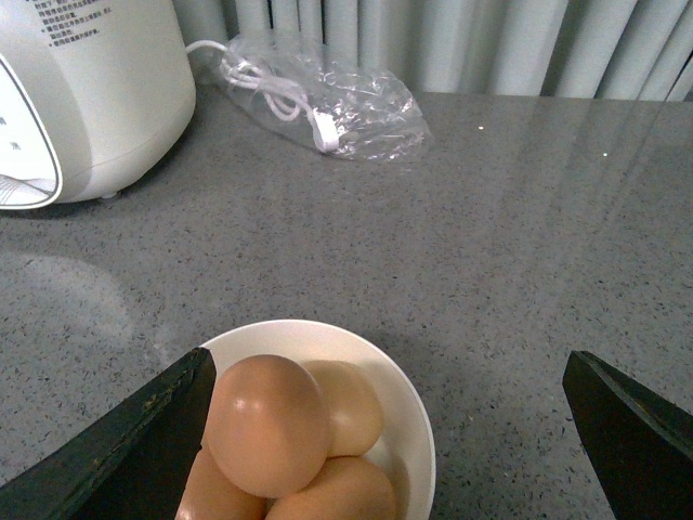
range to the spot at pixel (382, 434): 18.5cm
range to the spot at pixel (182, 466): 8.6cm
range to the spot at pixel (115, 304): 27.0cm
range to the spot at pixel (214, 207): 34.3cm
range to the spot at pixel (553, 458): 20.4cm
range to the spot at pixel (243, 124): 44.6cm
